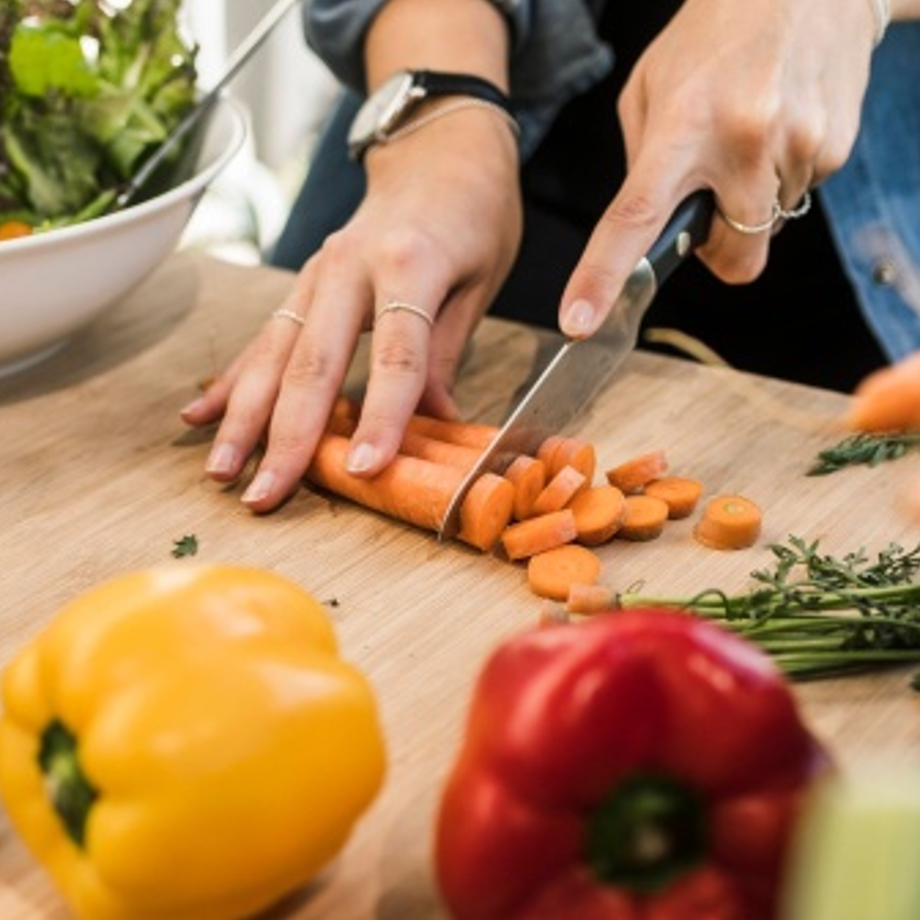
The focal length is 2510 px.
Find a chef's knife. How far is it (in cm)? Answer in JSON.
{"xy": [590, 354], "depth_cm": 87.3}
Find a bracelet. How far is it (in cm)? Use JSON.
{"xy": [450, 110], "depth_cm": 96.2}
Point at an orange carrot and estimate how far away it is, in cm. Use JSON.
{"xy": [414, 491], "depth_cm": 82.0}
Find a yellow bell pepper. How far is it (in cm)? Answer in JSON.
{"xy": [184, 751], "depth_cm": 60.0}
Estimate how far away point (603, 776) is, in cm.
58.5
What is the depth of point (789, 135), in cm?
87.0
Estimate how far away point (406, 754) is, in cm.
70.8
